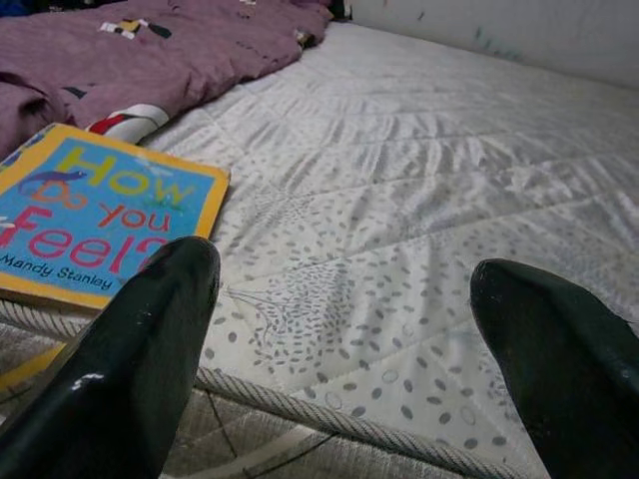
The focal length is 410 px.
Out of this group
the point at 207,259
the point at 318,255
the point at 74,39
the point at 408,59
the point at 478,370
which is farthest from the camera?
the point at 408,59

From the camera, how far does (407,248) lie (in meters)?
0.354

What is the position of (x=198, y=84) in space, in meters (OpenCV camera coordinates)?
(-0.162, -0.199, 0.531)

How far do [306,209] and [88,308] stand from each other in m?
0.199

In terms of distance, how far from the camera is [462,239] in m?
0.382

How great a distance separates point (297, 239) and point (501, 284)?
0.261 m

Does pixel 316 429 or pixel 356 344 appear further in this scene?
pixel 356 344

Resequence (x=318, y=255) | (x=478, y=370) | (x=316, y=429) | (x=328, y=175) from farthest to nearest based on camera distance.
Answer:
(x=328, y=175)
(x=318, y=255)
(x=478, y=370)
(x=316, y=429)

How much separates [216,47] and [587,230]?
62.0 cm

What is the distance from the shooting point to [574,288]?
0.247ft

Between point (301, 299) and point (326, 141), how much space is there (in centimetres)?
28.3

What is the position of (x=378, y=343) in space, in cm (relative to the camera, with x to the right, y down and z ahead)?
(3.7, 7.0, 26.4)

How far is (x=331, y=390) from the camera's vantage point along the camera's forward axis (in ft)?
0.761

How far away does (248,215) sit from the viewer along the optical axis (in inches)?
14.13

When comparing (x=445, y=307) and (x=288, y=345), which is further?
(x=445, y=307)

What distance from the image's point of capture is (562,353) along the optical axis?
6.6cm

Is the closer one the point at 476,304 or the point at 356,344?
the point at 476,304

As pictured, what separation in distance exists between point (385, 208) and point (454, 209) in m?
0.080

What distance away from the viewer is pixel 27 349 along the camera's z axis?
0.744 feet

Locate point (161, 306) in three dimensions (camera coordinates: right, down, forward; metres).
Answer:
(-0.027, 0.012, 0.067)

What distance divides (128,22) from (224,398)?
763 millimetres

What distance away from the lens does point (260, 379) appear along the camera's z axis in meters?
0.232

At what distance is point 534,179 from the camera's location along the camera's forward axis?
53.2 cm
